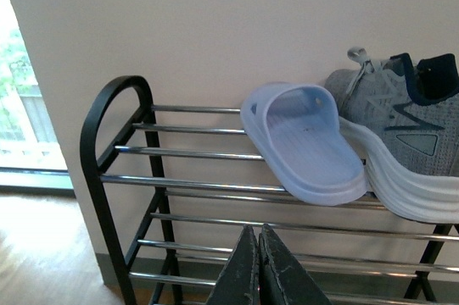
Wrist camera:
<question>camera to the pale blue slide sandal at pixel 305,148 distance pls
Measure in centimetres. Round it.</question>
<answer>About 36 centimetres</answer>
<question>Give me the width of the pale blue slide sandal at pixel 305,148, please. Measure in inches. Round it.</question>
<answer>About 4 inches</answer>
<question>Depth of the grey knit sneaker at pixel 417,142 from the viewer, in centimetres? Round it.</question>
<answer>About 26 centimetres</answer>
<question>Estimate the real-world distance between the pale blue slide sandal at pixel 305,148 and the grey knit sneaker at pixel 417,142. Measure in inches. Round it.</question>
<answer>About 5 inches</answer>
